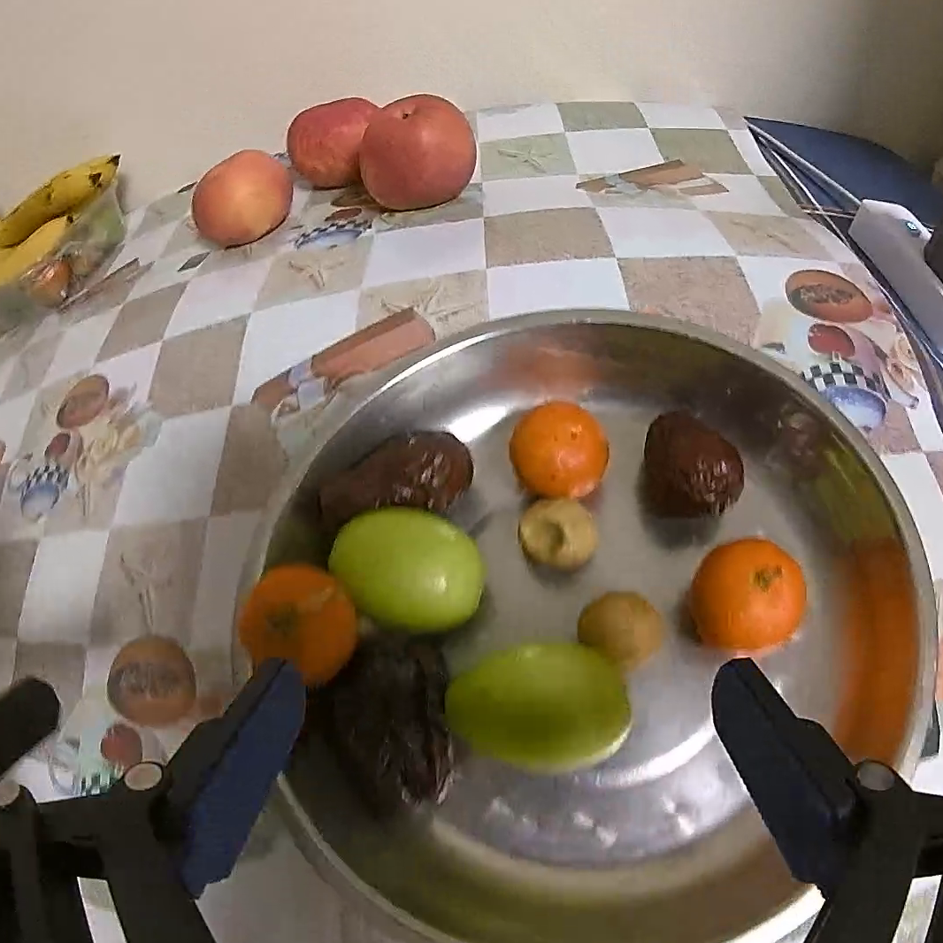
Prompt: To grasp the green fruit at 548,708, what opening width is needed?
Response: 5.3 centimetres

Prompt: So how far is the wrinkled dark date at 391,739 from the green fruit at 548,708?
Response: 4.7 centimetres

